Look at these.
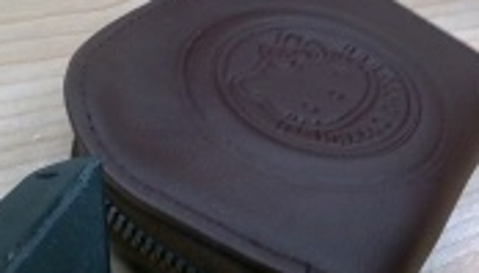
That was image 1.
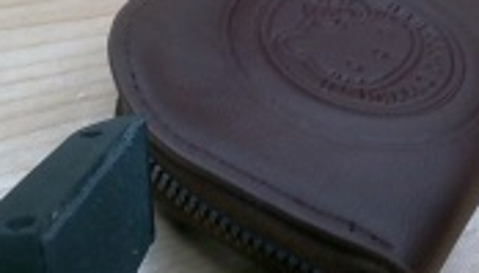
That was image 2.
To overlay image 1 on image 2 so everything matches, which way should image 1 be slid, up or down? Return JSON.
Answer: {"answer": "up"}
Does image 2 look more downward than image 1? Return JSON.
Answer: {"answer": "yes"}
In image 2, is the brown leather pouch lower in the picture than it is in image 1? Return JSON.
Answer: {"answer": "no"}
